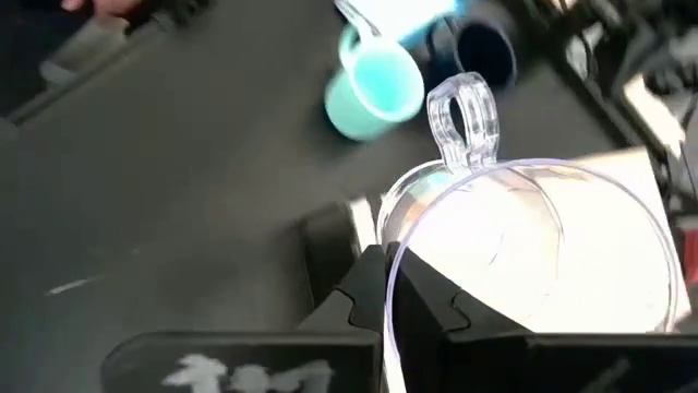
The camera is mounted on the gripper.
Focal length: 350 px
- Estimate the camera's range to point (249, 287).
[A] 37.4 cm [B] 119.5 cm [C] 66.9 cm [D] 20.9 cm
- A
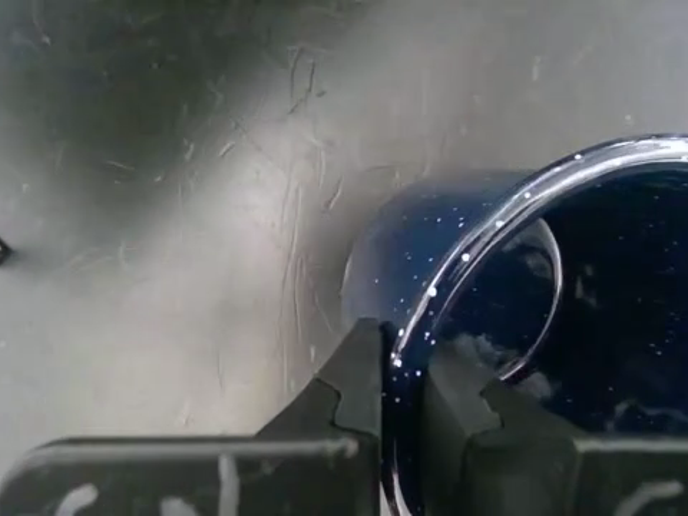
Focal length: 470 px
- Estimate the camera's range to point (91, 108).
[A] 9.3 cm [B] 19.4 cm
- B
